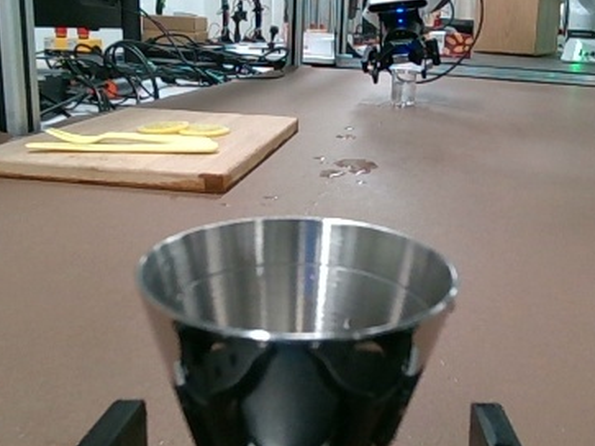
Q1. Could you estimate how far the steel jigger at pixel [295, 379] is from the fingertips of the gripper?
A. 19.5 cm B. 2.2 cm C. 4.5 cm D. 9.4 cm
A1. D

